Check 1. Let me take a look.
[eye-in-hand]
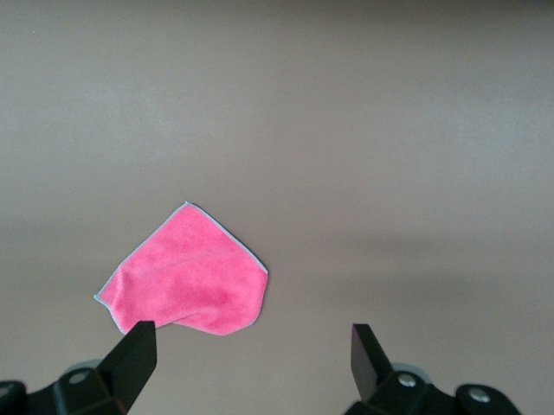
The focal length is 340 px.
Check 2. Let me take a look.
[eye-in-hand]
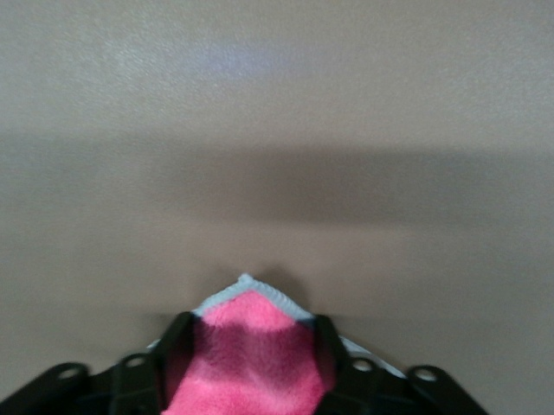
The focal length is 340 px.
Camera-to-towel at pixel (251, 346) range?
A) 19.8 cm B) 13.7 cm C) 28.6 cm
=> B) 13.7 cm
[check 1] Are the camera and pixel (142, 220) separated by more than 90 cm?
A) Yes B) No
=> B) No
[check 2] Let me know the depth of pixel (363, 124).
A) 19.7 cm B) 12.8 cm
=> B) 12.8 cm
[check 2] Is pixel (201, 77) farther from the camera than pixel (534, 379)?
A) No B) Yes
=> A) No
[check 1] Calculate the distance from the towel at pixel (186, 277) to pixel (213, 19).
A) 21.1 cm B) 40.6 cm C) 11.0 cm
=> B) 40.6 cm
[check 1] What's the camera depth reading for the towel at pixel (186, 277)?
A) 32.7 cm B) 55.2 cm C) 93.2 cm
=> B) 55.2 cm
